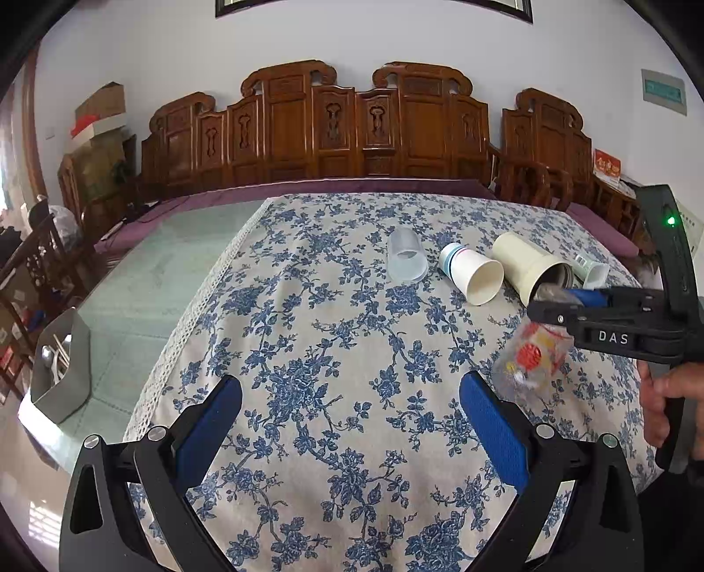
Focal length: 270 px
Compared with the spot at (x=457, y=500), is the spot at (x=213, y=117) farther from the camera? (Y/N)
Y
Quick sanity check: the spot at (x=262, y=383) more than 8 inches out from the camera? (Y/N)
Y
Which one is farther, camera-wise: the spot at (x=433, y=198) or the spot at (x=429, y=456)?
Farther: the spot at (x=433, y=198)
